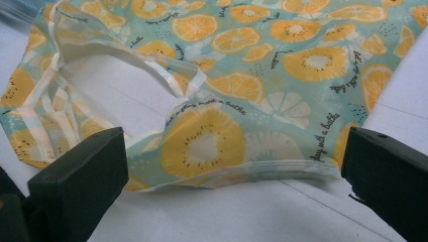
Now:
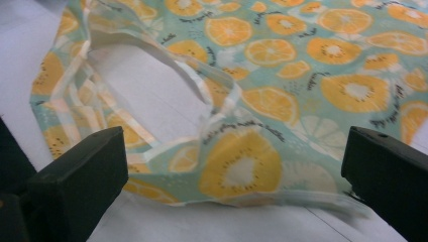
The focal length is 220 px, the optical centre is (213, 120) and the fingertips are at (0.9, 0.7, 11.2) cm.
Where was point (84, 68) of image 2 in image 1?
[57, 80]
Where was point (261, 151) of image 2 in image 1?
[223, 126]
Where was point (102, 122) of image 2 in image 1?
[73, 125]
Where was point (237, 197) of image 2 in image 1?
[206, 174]
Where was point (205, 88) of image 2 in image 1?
[174, 82]
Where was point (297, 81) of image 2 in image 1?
[261, 62]
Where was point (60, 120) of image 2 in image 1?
[26, 124]
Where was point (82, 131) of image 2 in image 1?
[52, 133]
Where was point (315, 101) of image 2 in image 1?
[279, 77]
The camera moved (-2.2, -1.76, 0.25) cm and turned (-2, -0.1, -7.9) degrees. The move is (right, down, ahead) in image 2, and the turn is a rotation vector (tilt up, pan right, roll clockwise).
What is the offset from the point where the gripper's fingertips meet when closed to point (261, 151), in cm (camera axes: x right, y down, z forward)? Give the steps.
Same point in image 1: (223, 126)
Lens distortion: small
With the camera's turn undone = (223, 126) rotated by (2, 0.1, 7.9) degrees = (223, 120)
Shift in x = 223 - 261 = -38 px
Pixels from centre = 223 - 213 = 10 px
Depth = (focal length · move right - pixels from centre · move ahead) / shift = (220 · (-2.2) - 10 · 0.25) / (-38) = (-484 - 2.5) / (-38) = -486.5 / (-38) = 12.8 cm
Right of the camera = (x - centre x) · depth / focal length = (261 - 213) · 12.8 / 220 = 2.8 cm
Down from the camera = (y - centre y) · depth / focal length = (151 - 120) · 12.8 / 220 = 1.8 cm
Offset = (right, down, depth) - fingertips = (2.8, 1.8, 12.8) - (0.9, 0.7, 11.2) = (1.9, 1.1, 1.6) cm
Would closing now pinch that exact spot? maybe
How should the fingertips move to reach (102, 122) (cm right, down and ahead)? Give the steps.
Same point in image 1: (73, 125)
Lens distortion: small
With the camera's turn undone = (73, 125) rotated by (2, 0.1, 7.9) degrees = (75, 98)
Shift in x = 75 - 102 = -27 px
Pixels from centre = 75 - 213 = -138 px
Depth = (focal length · move right - pixels from centre · move ahead) / shift = (220 · (-2.2) - (-138) · 0.25) / (-27) = (-484 - (-34.5)) / (-27) = -449.5 / (-27) = 16.6 cm
Right of the camera = (x - centre x) · depth / focal length = (102 - 213) · 16.6 / 220 = -8.4 cm
Down from the camera = (y - centre y) · depth / focal length = (122 - 120) · 16.6 / 220 = 0.2 cm
Offset = (right, down, depth) - fingertips = (-8.4, 0.2, 16.6) - (0.9, 0.7, 11.2) = (-9.3, -0.5, 5.4) cm
Would closing now pinch that exact spot? no
